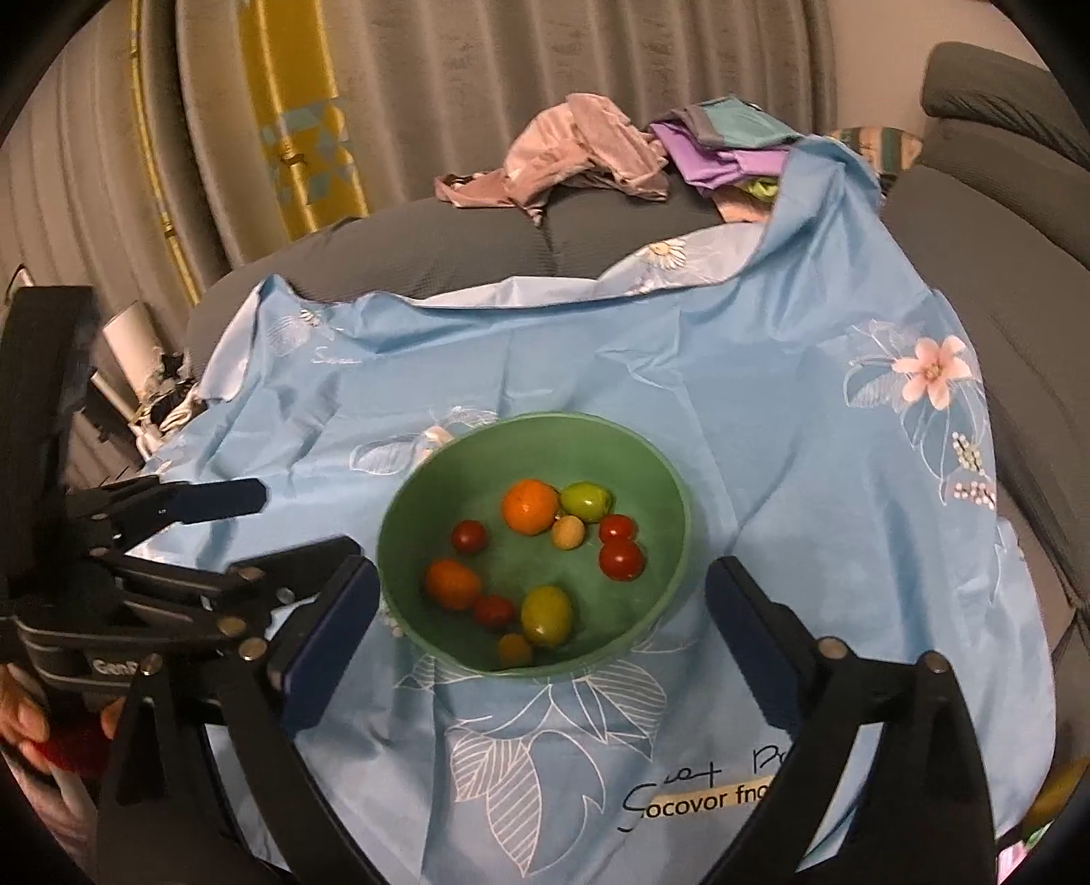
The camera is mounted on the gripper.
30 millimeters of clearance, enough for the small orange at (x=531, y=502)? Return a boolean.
false
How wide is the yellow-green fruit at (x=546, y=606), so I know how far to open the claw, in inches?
1.3 inches
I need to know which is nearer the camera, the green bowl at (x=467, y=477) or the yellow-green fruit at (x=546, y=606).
the yellow-green fruit
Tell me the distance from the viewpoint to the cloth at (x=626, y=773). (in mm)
187 millimeters
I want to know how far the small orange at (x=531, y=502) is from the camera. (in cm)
31.9 centimeters
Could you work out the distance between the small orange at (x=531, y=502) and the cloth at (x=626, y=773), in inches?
8.2 inches
